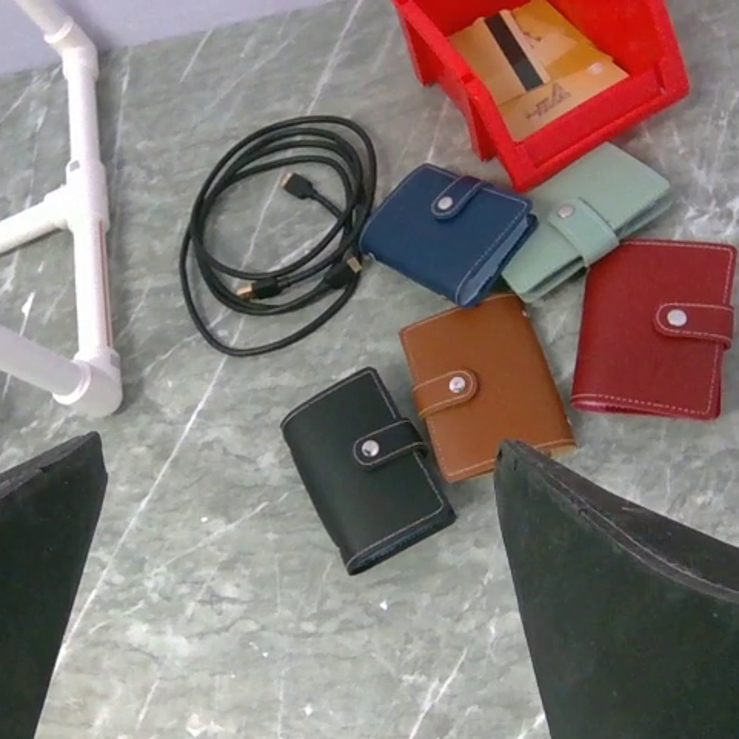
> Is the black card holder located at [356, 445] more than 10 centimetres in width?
No
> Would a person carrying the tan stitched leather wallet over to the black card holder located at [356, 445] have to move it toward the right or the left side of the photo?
left
